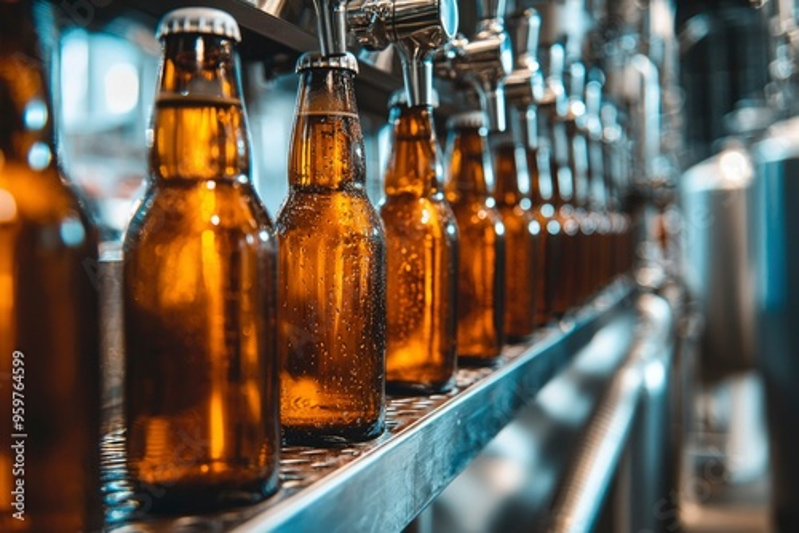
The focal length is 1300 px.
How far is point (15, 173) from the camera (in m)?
0.50
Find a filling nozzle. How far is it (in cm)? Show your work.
Position in the image: (524, 75)
Edges: (524, 10), (524, 144)
Apparent span = 144 - 10 = 134 px
Real span: about 11.8 cm
Depth = focal length * real span / apparent span = 1300 * 11.8 / 134 = 114.5 cm
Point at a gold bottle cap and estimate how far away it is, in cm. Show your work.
Position in the image: (198, 23)
Edges: (159, 23), (237, 24)
Apparent span = sqrt((237 - 159)^2 + (24 - 23)^2) = 78 px
Real span: about 3.2 cm
Depth = focal length * real span / apparent span = 1300 * 3.2 / 78 = 53.3 cm
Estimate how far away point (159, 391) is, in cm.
54.5
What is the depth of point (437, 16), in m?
0.75
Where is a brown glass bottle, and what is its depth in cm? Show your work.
Position in the image: (200, 291)
Edges: (200, 8), (205, 506)
Apparent span = sqrt((205 - 200)^2 + (506 - 8)^2) = 498 px
Real span: about 21.1 cm
Depth = focal length * real span / apparent span = 1300 * 21.1 / 498 = 55.1 cm
